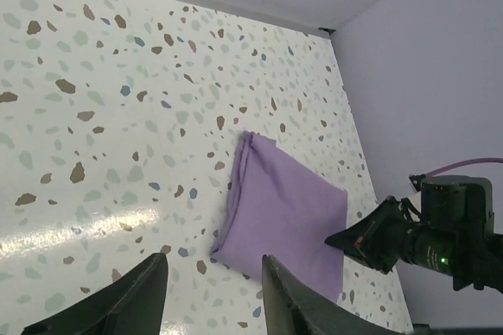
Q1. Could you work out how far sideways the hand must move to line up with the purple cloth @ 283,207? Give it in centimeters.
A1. right 9 cm

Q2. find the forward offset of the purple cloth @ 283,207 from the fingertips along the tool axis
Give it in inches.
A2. 11 in

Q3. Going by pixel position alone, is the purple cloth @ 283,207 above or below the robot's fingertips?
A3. above

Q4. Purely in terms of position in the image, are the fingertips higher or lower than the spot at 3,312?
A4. higher

